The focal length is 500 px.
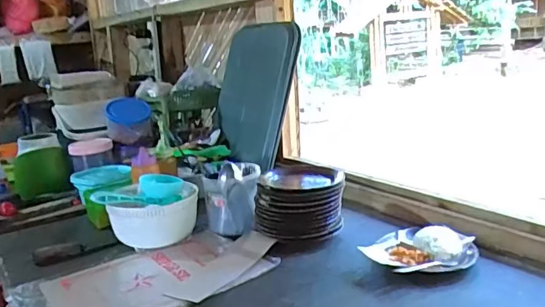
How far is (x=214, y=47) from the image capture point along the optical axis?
2022 millimetres

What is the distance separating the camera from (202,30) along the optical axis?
204.5 centimetres

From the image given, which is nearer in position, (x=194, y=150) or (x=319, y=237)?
(x=319, y=237)

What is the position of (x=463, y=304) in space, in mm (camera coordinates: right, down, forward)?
(309, 245, 806)

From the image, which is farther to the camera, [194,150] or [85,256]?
[194,150]

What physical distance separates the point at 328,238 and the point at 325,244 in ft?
0.068

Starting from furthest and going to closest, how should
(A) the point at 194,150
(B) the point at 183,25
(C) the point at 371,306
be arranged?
(B) the point at 183,25
(A) the point at 194,150
(C) the point at 371,306

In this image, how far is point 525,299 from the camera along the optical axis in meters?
0.809

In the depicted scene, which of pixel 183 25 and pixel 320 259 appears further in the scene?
pixel 183 25

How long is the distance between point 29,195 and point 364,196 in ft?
3.275

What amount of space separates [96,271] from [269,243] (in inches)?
14.39

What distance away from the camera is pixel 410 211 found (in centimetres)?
119.8

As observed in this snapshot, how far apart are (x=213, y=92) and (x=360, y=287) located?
103.3cm

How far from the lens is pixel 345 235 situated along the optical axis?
112.6cm

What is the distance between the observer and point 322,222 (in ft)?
3.497

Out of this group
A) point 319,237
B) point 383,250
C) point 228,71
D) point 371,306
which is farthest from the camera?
point 228,71

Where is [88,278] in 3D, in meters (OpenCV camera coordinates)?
(-0.372, 0.253, 1.006)

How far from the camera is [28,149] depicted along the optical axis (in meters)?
1.534

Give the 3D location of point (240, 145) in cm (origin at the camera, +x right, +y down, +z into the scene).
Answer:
(-9.9, -2.3, 153.4)

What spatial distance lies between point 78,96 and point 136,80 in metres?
0.227

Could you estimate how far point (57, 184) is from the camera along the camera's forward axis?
1.527 m

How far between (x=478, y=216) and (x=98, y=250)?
2.731ft

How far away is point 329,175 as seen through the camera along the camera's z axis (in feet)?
3.842
